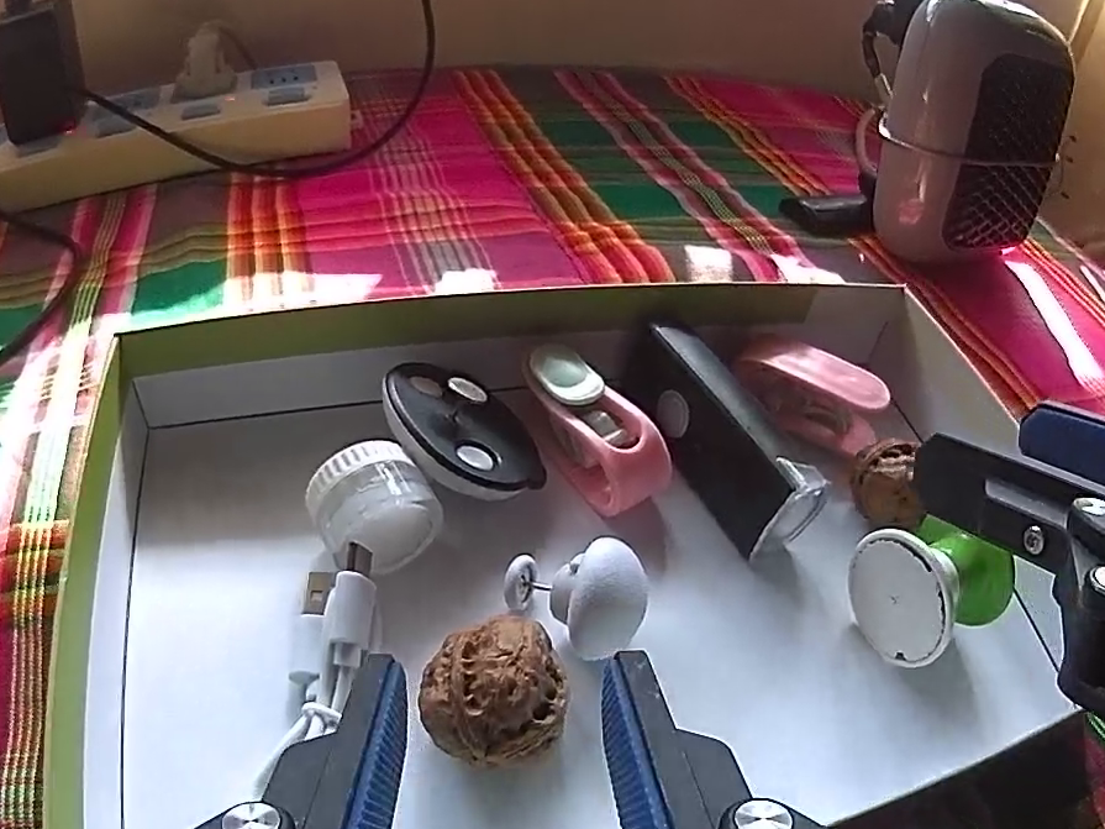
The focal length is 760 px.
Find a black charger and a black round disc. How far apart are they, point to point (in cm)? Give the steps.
Black charger: pixel (37, 71), depth ≈ 27.1 cm
Black round disc: pixel (459, 428), depth ≈ 18.4 cm
Difference in the image plane ≈ 27.5 cm
Depth difference = 27.1 - 18.4 = 8.7 cm
Distance = √(difference in the image plane² + depth difference²) = √(27.5² + 8.7²) = 28.8 cm
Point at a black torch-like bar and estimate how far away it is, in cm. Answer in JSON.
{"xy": [731, 446], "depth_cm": 18.2}
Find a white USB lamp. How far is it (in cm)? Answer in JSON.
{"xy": [373, 502], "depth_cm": 16.1}
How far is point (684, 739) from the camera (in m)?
0.092
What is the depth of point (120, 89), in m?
0.373
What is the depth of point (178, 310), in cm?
24.1
